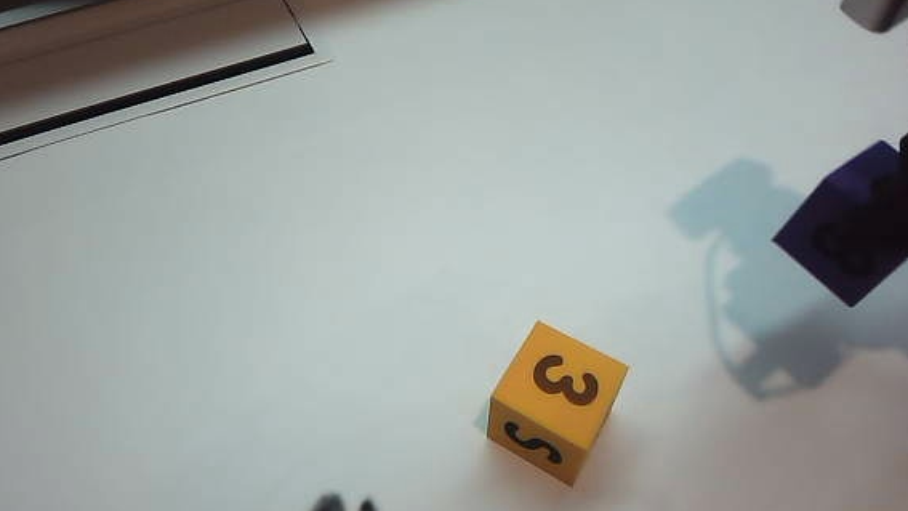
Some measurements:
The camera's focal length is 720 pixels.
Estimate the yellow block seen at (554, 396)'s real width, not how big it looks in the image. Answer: 5.1 centimetres
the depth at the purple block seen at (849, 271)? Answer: 35.5 centimetres
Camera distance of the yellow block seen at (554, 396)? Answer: 35.2 centimetres
